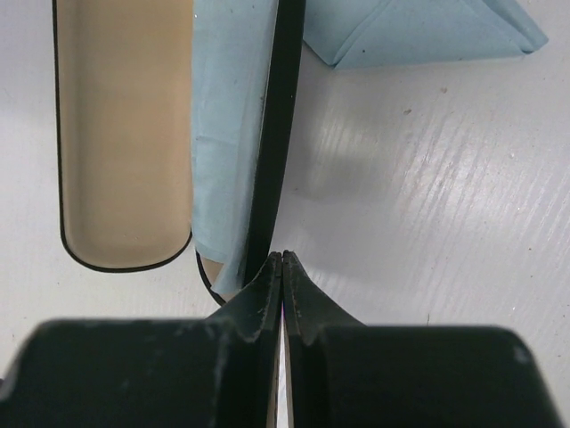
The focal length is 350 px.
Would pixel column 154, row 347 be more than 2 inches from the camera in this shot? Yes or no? no
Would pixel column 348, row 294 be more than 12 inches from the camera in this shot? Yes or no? no
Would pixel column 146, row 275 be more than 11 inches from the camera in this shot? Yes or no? no
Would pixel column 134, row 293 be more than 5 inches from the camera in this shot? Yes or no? yes
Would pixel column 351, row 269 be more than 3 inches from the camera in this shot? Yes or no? yes
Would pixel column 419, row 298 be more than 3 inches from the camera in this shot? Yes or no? yes
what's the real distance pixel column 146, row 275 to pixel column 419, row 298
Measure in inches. It comes to 6.1 inches.
